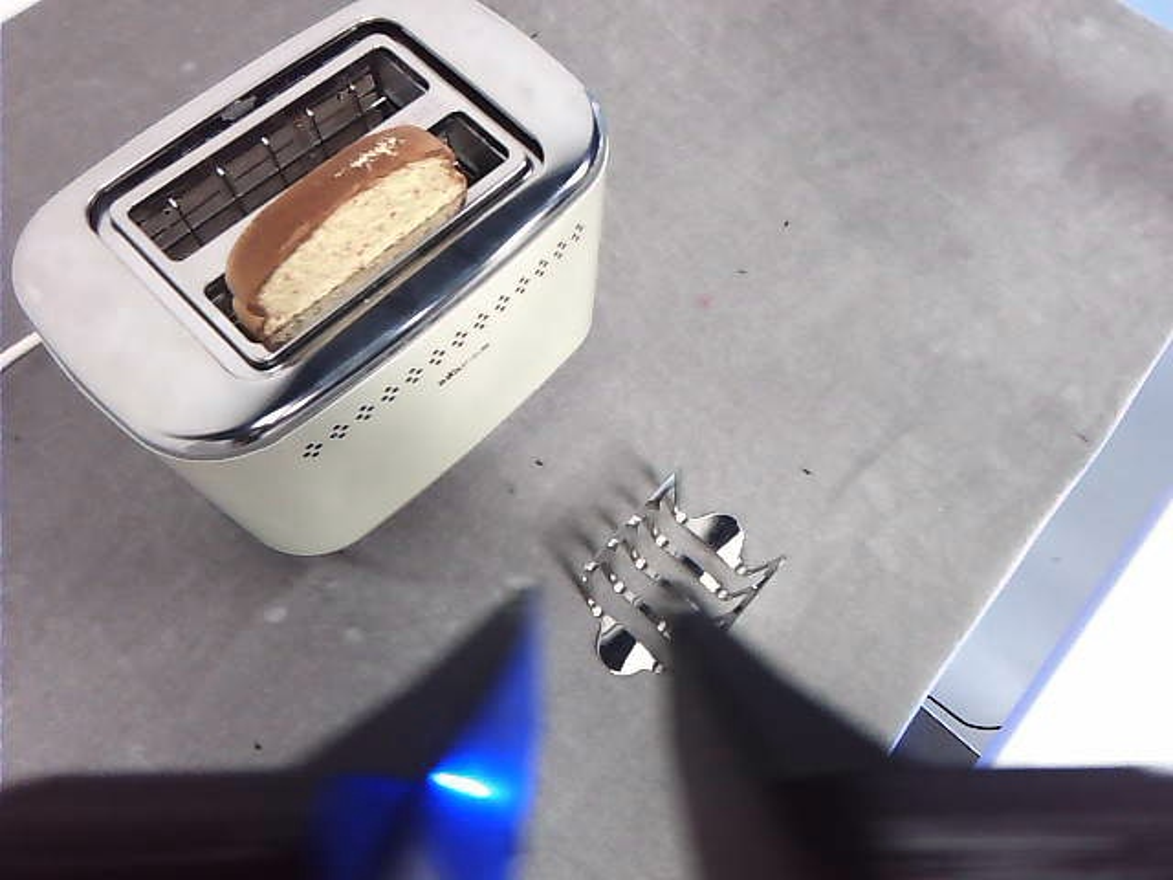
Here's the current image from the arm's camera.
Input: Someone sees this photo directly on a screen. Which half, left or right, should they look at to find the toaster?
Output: left
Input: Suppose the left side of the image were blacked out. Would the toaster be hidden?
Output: yes
